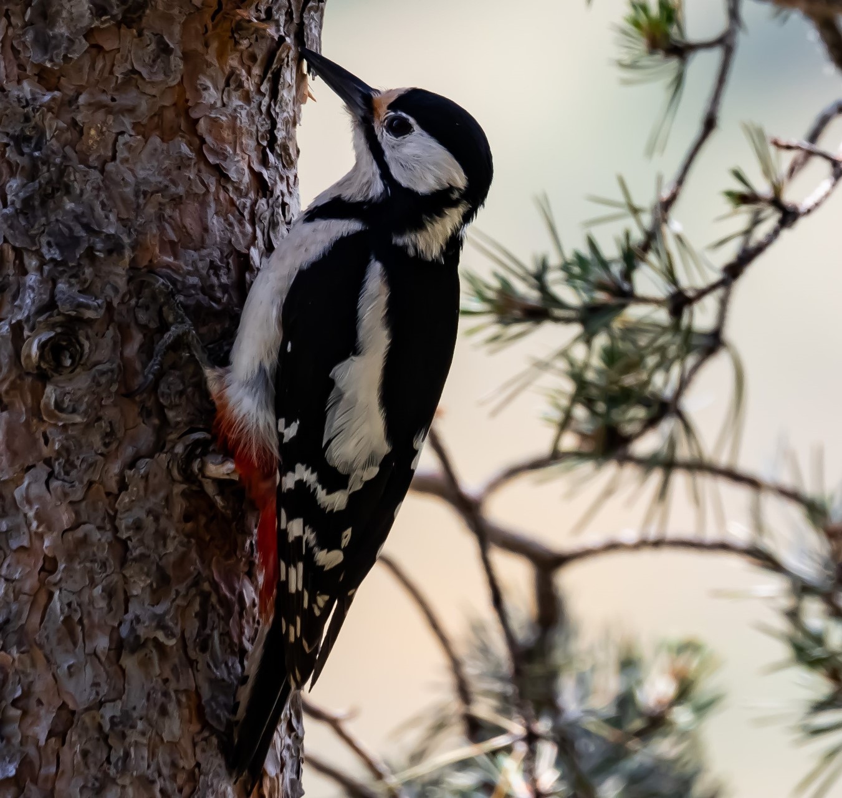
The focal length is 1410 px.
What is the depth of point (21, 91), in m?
0.39
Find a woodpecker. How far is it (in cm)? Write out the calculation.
Position in the image: (344, 373)
Endpoints: (248, 778), (415, 90)
Apparent size = sqrt((415 - 248)**2 + (778 - 90)**2) = 708 px
Real size ~ 21.5 cm
Depth = focal length * real size / apparent size = 1410 * 21.5 / 708 = 42.8 cm
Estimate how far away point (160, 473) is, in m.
0.39
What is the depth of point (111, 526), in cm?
37.9
